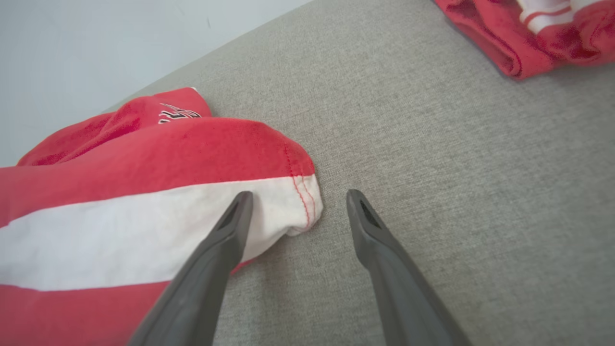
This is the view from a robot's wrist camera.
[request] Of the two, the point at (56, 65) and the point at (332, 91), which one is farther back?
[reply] Probably the point at (56, 65).
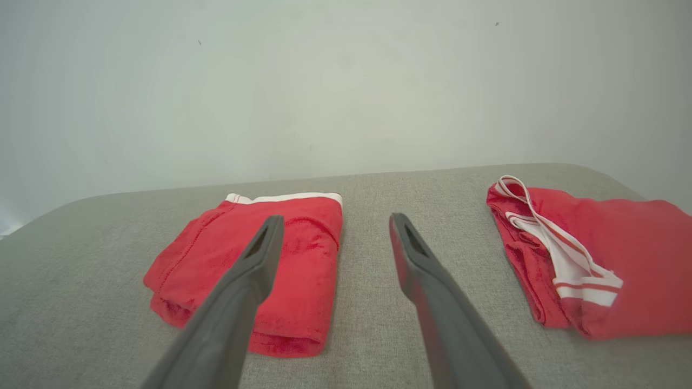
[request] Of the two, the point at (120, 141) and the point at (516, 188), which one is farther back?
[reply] Probably the point at (120, 141).
